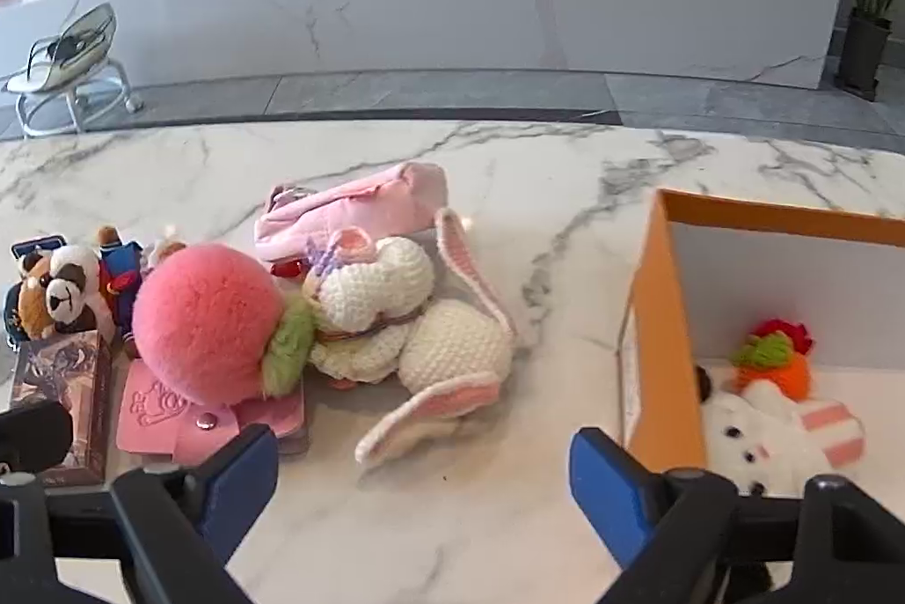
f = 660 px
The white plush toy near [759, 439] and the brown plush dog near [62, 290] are 0.367m apart.
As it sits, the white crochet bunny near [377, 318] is 0.080m tall.
